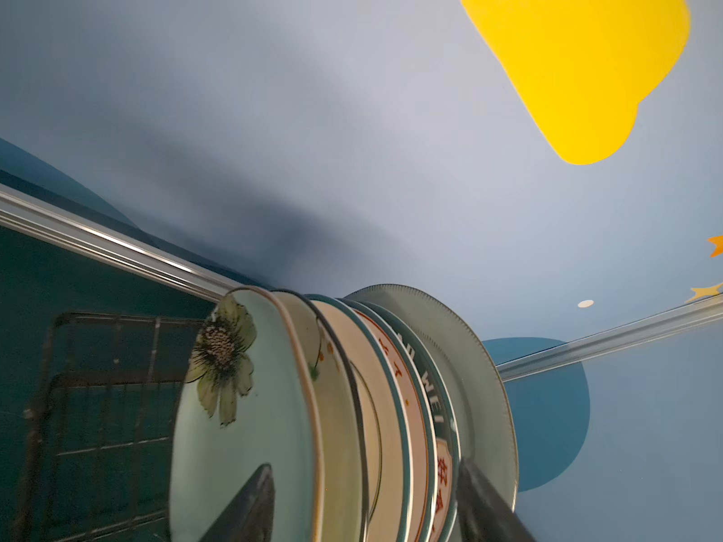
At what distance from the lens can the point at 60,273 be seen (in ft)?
1.302

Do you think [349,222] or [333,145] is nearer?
[333,145]

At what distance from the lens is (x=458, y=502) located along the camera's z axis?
78mm

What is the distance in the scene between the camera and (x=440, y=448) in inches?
6.82

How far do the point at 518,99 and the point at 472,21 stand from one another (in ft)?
0.254

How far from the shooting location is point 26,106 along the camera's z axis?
0.297 meters

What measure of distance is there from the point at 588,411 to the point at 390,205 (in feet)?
2.137

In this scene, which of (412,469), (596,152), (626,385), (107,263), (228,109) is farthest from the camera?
(626,385)

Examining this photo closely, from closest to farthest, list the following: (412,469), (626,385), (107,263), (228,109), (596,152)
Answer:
(412,469)
(228,109)
(596,152)
(107,263)
(626,385)

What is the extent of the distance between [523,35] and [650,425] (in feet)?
2.318

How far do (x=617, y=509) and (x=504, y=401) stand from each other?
2.117 feet

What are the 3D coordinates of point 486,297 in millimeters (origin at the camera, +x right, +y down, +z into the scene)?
(226, 48, 545)

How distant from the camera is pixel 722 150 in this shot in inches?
12.51

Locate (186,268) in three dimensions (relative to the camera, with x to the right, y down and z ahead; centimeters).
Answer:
(-24.3, -0.1, 42.7)

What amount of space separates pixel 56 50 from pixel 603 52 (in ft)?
1.428

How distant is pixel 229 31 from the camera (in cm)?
24.8

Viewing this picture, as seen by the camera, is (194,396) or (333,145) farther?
(333,145)

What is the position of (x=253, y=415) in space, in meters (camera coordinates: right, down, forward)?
(-0.063, 0.079, 0.172)

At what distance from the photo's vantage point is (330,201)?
375 mm

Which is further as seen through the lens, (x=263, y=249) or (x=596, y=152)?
(x=263, y=249)

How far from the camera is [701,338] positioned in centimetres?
56.6

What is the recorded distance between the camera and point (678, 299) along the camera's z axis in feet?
1.812

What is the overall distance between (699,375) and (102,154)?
97.5cm
